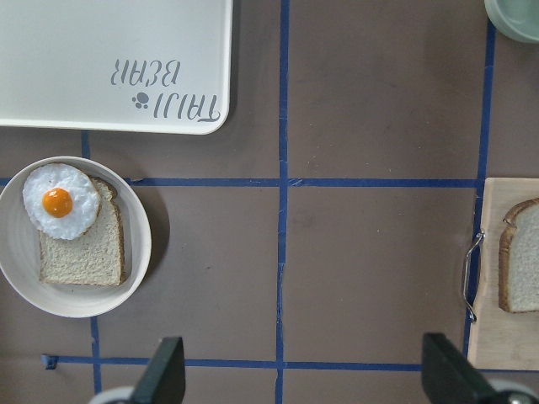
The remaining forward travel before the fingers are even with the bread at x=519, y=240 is 28.8 centimeters.
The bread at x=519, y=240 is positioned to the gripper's right.
